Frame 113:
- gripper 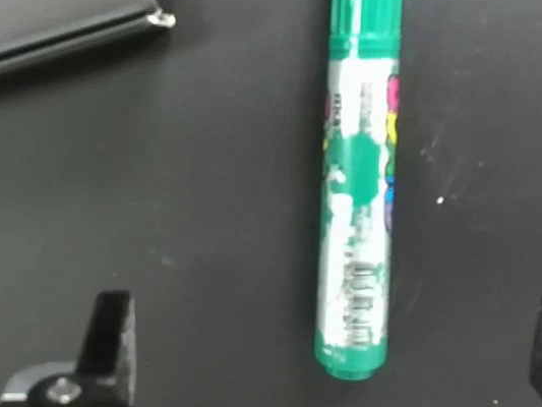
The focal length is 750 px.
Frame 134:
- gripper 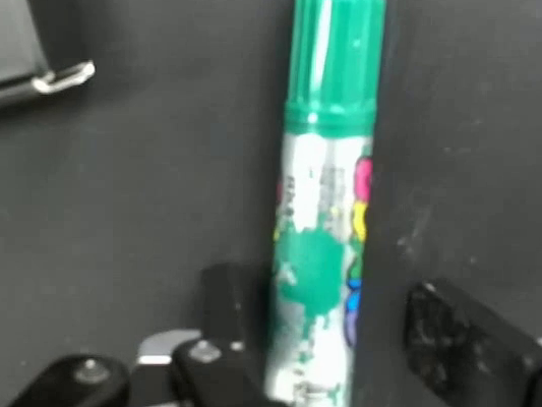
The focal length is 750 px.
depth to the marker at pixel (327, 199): 14.5 centimeters
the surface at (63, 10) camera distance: 13.7 centimeters
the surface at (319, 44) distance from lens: 13.8 centimeters
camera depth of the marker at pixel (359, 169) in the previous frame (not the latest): 19.0 centimeters
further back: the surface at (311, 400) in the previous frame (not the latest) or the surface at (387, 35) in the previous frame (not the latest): the surface at (311, 400) in the previous frame (not the latest)
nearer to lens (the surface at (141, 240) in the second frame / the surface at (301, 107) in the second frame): the surface at (301, 107) in the second frame
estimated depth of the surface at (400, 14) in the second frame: 15.1 centimeters
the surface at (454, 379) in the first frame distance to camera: 22.5 centimeters
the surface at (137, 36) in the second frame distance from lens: 15.1 centimeters
